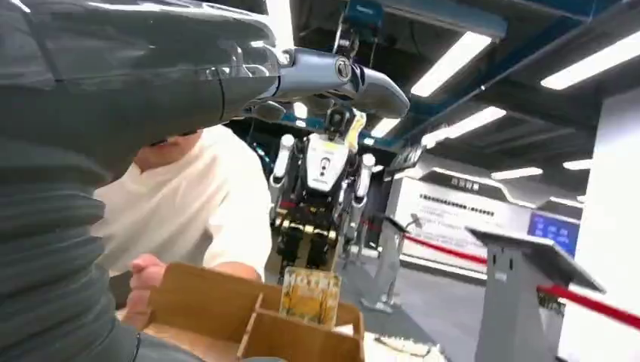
### How far do you reckon point 347,330 is from point 311,298?
Options: 4.5 cm | 2.2 cm
4.5 cm

### Given 60 cm, is point 301,275 nearer the camera than that?
Options: Yes | No
Yes

### What's the range from the camera to point 303,329?
Options: 14.8 cm | 28.5 cm
28.5 cm

